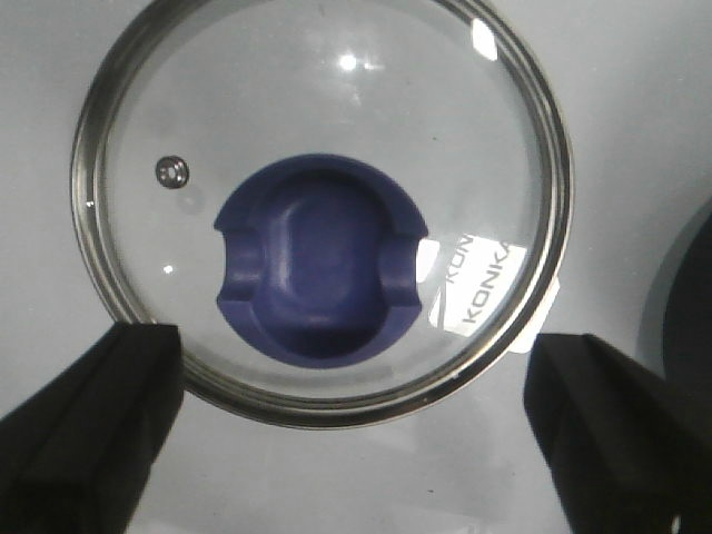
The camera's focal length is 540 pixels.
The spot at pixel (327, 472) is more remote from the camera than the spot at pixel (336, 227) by 8.3 cm.
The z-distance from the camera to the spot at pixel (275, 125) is 18.9 cm.
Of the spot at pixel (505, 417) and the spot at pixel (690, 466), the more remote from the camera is the spot at pixel (505, 417).
